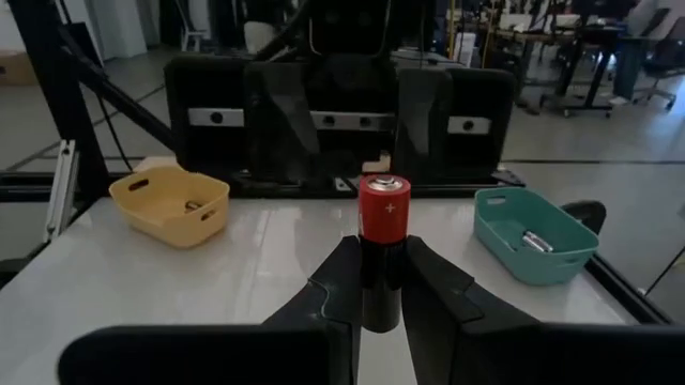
viewer distance to point x=339, y=64: 19 cm
viewer distance to point x=669, y=179: 255 cm
viewer distance to point x=623, y=116: 390 cm
